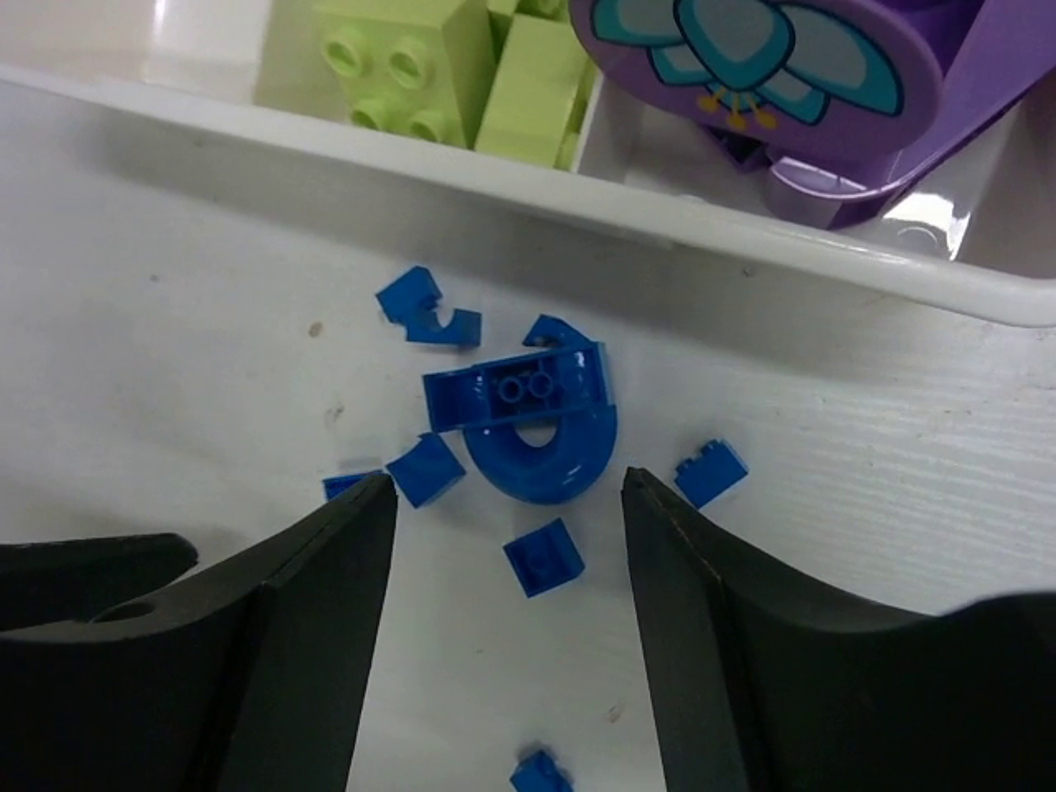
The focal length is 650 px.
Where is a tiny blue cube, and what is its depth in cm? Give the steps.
Pixel: (545, 556)
Opposite edges: (515, 574), (572, 545)
Size in the image = sqrt((572 - 515)^2 + (574 - 545)^2) = 64 px
Physical size ≈ 1.8 cm
Distance = focal length * physical size / size in the image = 650 * 1.8 / 64 = 18.3 cm
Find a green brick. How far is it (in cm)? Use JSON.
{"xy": [413, 61], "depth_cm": 13.0}
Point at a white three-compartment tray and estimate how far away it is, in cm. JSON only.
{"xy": [228, 66], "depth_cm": 20.7}
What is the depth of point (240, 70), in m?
0.20
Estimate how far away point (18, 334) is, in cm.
24.8
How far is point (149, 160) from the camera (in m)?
0.22
